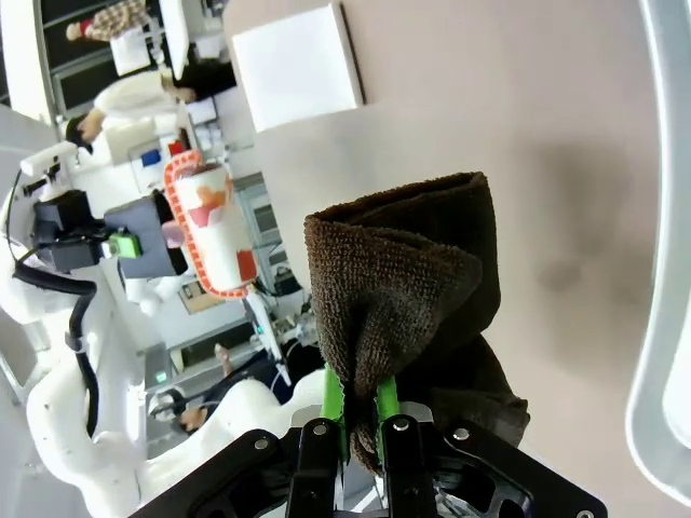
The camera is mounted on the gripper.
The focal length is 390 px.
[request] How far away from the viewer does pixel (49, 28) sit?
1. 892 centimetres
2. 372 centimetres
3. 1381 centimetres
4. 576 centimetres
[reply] 2
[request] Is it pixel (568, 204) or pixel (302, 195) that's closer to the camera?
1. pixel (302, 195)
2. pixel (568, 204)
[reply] 2
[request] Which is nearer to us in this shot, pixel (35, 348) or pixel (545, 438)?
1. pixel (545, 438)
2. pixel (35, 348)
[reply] 1
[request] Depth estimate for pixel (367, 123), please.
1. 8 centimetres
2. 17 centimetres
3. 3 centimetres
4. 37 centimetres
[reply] 4
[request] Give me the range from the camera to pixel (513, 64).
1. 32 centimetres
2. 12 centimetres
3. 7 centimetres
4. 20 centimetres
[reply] 4
